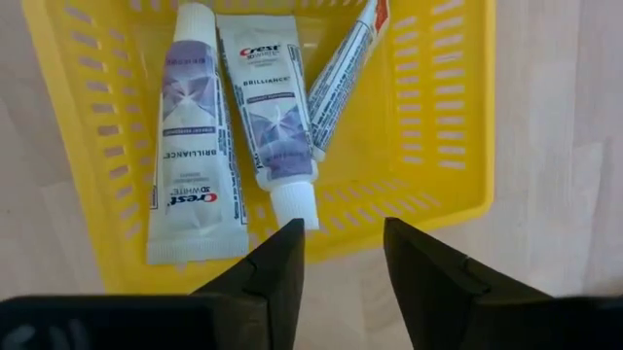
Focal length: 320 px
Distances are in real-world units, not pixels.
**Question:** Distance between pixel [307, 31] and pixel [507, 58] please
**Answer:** ~14.0 cm.

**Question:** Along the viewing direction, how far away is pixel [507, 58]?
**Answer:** ~20.5 cm.

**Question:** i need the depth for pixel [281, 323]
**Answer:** ~6.9 cm.

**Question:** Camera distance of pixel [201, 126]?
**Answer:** ~11.5 cm.

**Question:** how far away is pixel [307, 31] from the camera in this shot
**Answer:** ~15.6 cm.

